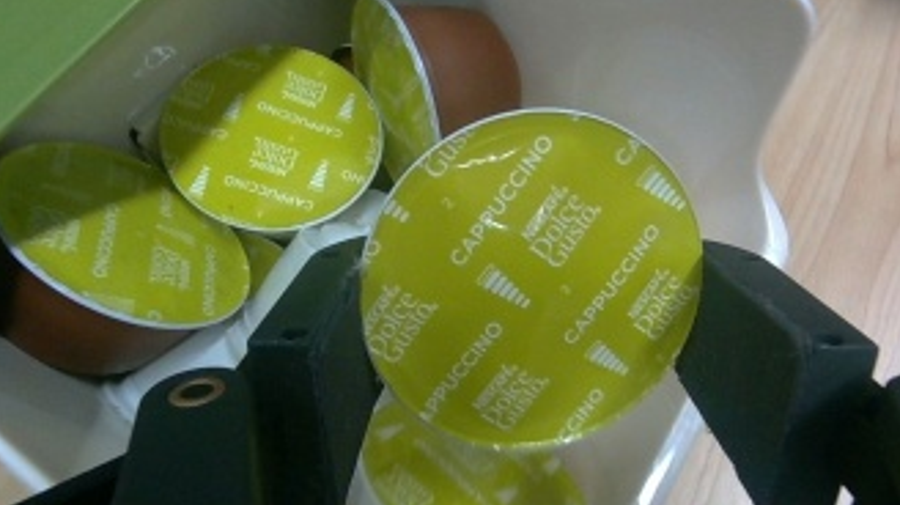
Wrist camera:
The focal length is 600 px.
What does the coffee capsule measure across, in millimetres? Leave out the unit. 52
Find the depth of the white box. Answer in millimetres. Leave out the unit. 126
